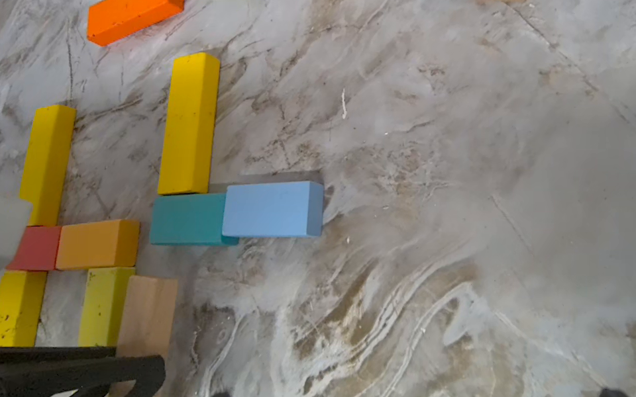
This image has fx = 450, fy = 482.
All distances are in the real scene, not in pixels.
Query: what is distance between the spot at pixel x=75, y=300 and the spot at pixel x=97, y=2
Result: Somewhere around 23.5 centimetres.
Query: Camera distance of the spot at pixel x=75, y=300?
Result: About 37.3 centimetres from the camera.
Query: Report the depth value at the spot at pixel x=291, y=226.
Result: The spot at pixel x=291, y=226 sits about 25.8 centimetres away.
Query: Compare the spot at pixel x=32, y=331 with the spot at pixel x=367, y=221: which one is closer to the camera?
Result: The spot at pixel x=367, y=221, it seems.
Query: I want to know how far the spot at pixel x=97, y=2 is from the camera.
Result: I'd estimate 43.0 centimetres.
